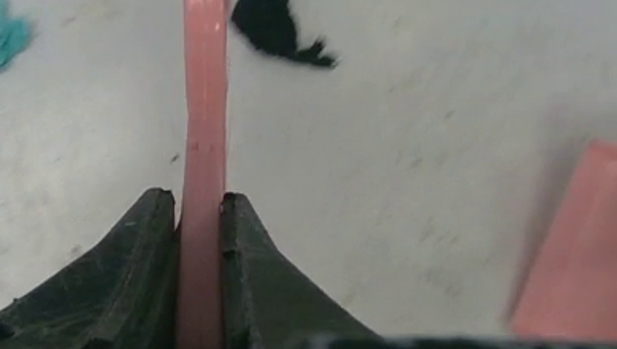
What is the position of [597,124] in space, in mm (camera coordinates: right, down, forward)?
(210, -38, 530)

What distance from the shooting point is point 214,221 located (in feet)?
0.409

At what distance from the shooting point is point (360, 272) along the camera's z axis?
18.82 inches

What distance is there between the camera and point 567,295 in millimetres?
494

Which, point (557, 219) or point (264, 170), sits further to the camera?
point (557, 219)

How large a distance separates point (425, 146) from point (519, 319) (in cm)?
13.4

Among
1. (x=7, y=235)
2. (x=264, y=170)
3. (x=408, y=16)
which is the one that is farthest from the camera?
(x=408, y=16)

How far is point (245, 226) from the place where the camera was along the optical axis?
117 mm

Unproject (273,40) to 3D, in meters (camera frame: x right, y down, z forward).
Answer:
(-0.024, -0.090, 0.457)

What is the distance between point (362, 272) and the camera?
18.84 inches

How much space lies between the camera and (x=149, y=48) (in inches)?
17.25

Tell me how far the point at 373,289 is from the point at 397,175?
0.260 feet

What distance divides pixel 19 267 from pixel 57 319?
37.4cm

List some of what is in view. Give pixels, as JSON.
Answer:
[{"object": "brush", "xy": [203, 53]}]

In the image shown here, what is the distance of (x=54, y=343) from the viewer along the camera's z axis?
0.220ft

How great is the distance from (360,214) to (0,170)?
0.238 m

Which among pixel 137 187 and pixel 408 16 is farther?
pixel 408 16

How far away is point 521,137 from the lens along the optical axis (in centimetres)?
51.3
